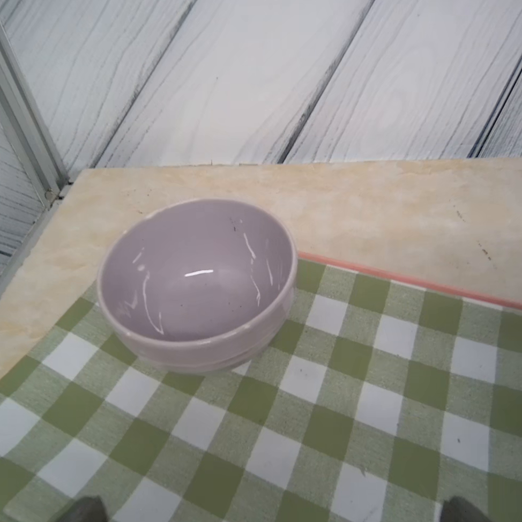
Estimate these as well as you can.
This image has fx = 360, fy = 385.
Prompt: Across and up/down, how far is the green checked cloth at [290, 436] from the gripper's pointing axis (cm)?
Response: Move 1.6 cm right and 6.1 cm down.

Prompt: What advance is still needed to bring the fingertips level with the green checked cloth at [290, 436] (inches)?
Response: 3.3 in forward.

